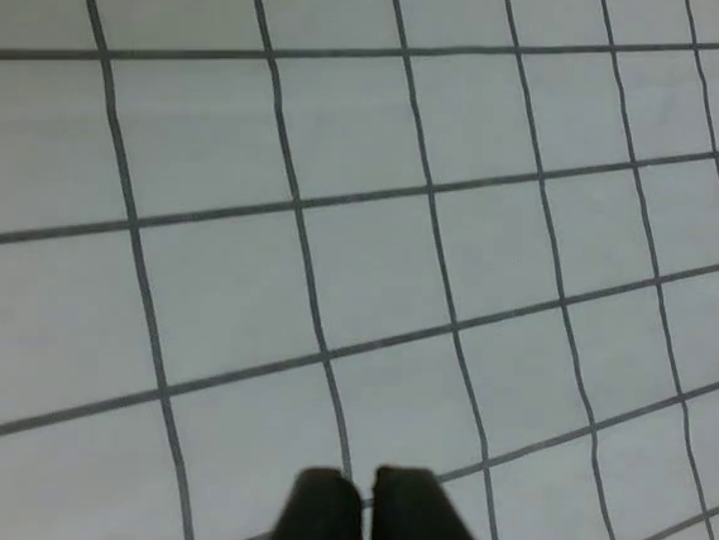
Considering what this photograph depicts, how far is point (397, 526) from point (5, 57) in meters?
0.19

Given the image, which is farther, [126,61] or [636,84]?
[636,84]

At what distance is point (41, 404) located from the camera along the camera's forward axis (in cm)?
24.8

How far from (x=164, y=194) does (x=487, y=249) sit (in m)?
0.11

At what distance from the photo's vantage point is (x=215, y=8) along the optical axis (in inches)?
11.51

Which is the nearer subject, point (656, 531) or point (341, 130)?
point (341, 130)

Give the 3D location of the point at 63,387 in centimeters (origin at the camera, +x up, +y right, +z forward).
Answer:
(-2.6, -6.6, 25.2)

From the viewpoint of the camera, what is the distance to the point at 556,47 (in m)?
0.38

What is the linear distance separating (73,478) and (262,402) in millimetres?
53

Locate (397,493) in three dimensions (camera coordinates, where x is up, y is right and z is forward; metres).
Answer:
(-0.022, 0.004, 0.110)

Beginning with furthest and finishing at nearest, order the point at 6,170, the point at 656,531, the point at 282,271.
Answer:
the point at 656,531 → the point at 282,271 → the point at 6,170

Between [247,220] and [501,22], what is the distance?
12.3 cm

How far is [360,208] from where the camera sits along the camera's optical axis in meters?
0.32

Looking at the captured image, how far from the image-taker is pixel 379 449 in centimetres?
30.8

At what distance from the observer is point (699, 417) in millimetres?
401

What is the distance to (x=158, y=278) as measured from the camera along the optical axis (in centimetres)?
27.1

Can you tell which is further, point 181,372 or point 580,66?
point 580,66

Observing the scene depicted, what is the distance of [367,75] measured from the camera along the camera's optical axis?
1.061ft

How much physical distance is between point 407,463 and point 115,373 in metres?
0.09

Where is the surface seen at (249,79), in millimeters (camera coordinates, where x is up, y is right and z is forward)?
(50, -29, 296)

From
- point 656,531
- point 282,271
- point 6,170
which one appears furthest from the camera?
point 656,531

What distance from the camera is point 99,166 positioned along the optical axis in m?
0.27

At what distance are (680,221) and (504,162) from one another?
90 mm
